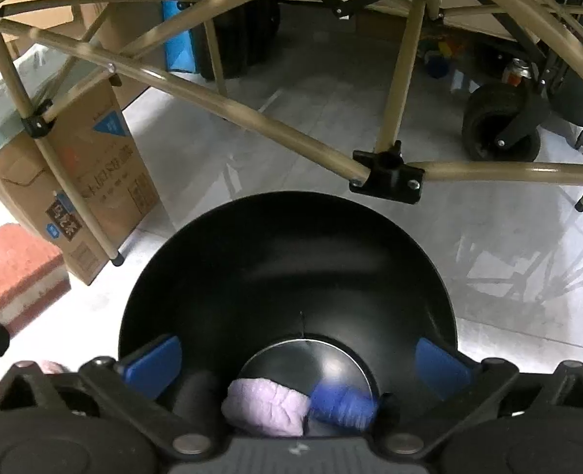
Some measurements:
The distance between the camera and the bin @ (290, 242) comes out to 12 inches.
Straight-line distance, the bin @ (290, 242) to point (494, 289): 15 inches.
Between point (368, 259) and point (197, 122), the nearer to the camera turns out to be point (368, 259).
